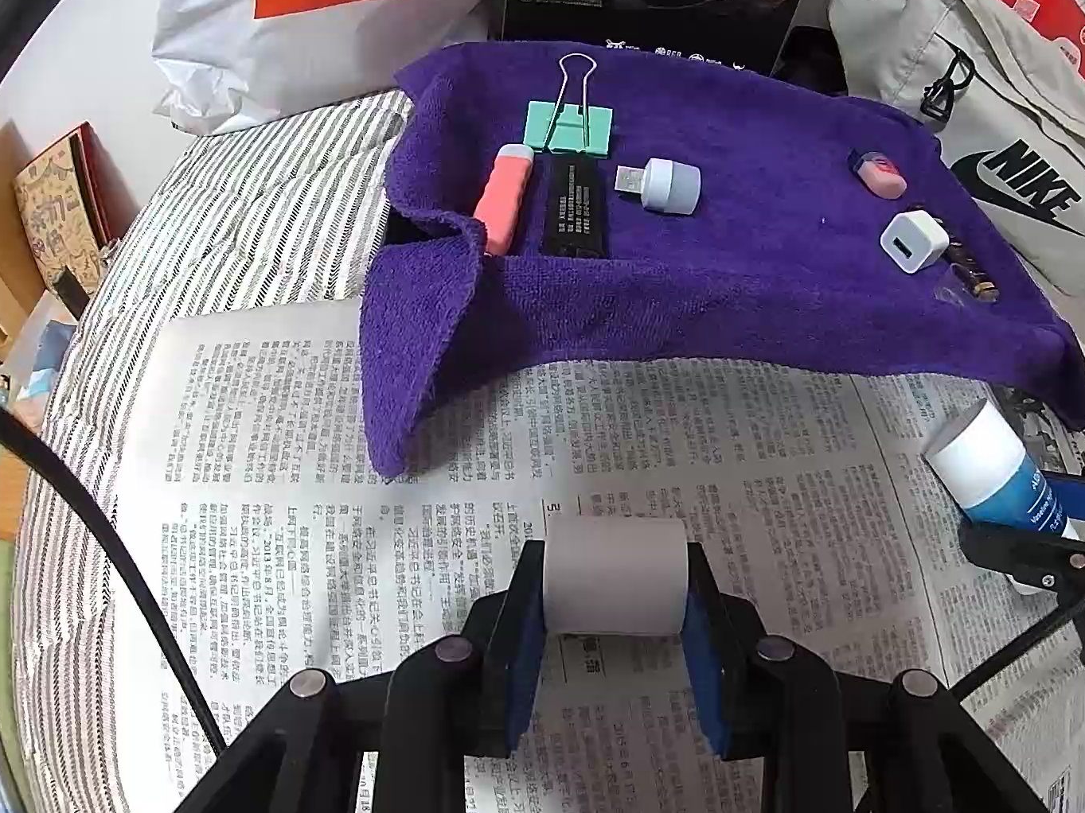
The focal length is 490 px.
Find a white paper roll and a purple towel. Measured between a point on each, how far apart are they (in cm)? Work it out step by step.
White paper roll: pixel (617, 574), depth ≈ 10.0 cm
Purple towel: pixel (789, 197), depth ≈ 22.4 cm
Difference across the image ≈ 17.9 cm
Depth difference = 22.4 - 10.0 = 12.4 cm
Straight-line distance = sqrt(difference across the image^2 + depth difference^2) = sqrt(17.9^2 + 12.4^2) = 21.8 cm
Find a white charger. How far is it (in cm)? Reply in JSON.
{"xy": [913, 240], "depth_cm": 20.3}
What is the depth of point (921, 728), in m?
0.054
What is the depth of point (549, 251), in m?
0.160
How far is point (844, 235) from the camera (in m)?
0.218
